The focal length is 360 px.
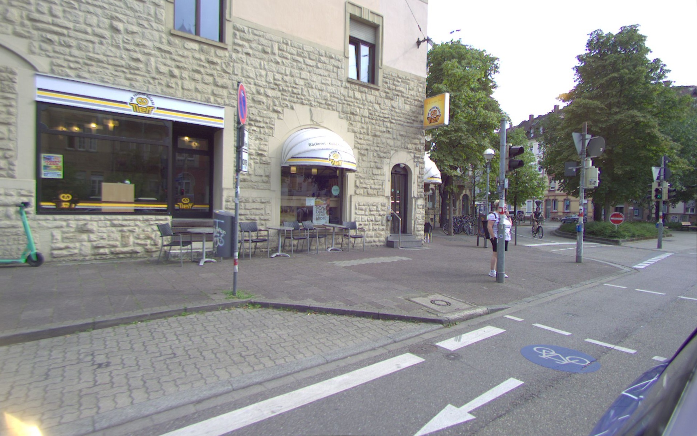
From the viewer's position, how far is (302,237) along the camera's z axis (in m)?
9.48

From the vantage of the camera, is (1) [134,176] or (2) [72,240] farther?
(1) [134,176]

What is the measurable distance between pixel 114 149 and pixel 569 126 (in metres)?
26.8

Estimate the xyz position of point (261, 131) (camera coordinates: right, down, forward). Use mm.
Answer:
(-2200, -2105, 9616)

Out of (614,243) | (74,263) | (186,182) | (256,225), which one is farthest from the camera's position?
(614,243)

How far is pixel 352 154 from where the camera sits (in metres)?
10.2

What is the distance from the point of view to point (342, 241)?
1099cm

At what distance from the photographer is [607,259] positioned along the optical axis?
11.8 metres

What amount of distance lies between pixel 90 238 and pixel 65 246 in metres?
0.43

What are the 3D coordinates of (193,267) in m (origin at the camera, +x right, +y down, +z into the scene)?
(-3.10, 1.05, 7.41)

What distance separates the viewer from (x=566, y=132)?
23.8m

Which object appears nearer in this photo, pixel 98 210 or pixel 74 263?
pixel 74 263

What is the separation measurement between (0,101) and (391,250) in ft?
30.9

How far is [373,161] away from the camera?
11789 mm

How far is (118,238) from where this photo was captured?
25.6 feet

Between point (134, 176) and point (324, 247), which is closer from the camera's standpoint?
point (324, 247)

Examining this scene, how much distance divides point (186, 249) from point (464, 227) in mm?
17629

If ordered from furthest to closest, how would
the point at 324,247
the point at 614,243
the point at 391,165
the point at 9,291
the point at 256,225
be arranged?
the point at 614,243 > the point at 391,165 > the point at 324,247 > the point at 256,225 > the point at 9,291

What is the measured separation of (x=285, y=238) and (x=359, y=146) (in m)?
3.73

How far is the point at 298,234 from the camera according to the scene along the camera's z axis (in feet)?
33.6

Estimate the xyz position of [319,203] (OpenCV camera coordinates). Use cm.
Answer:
(-75, -31, 1112)

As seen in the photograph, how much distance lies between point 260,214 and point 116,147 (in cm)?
657

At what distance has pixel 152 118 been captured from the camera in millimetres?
8124
